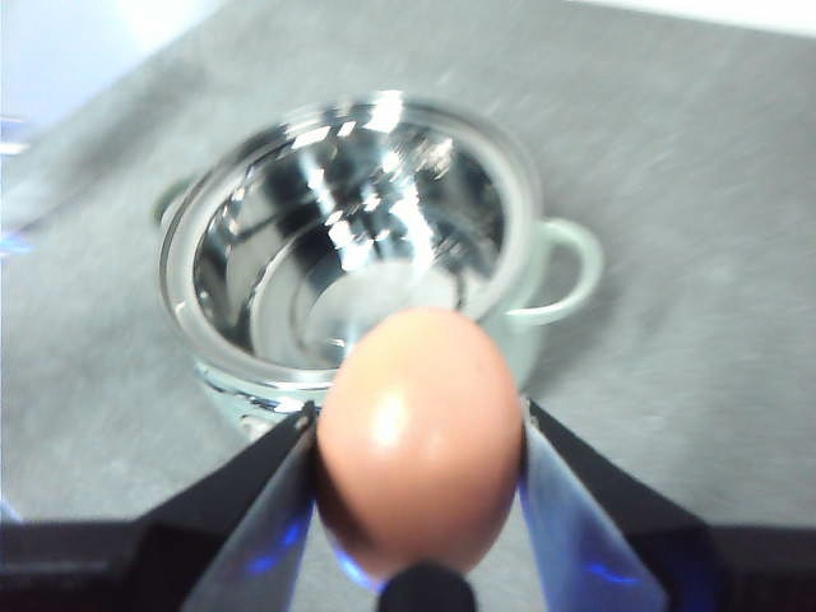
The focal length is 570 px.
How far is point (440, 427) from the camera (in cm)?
10.1
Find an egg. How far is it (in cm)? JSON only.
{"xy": [421, 436], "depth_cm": 9.9}
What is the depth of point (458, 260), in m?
0.439
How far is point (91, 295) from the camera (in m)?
0.539
